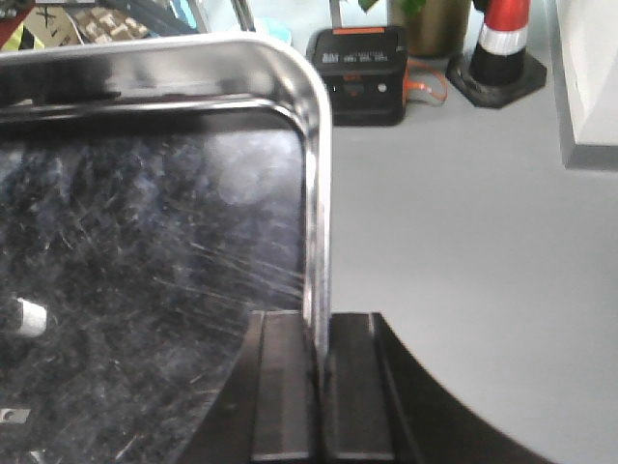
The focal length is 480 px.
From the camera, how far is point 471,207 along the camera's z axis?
1.323m

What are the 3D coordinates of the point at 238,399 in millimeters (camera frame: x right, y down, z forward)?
(-13, 34, 89)

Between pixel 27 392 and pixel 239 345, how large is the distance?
76 mm

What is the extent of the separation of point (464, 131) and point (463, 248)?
0.510 meters

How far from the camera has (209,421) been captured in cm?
8.6

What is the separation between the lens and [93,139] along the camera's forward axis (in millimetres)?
180

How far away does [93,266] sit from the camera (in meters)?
0.167

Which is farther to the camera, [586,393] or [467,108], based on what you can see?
[467,108]

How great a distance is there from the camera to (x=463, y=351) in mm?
1092

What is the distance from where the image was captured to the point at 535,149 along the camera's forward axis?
4.700 feet

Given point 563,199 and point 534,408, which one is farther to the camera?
point 563,199

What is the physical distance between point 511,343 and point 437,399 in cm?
111.8

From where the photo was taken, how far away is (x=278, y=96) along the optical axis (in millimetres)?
170

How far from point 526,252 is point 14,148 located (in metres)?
1.152

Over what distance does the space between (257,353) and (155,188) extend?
8.7 cm

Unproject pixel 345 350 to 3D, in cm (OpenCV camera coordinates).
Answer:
(0.8, 2.9, 10.4)

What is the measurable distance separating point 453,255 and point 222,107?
3.680ft

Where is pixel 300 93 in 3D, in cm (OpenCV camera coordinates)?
(-0.3, -4.5, 17.3)

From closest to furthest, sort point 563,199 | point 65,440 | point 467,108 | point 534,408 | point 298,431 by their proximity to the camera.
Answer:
1. point 298,431
2. point 65,440
3. point 534,408
4. point 563,199
5. point 467,108

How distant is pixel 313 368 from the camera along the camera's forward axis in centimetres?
10.3

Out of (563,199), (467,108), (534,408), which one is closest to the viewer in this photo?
(534,408)

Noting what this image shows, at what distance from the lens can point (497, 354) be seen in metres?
1.084

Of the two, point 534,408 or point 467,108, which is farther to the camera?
point 467,108
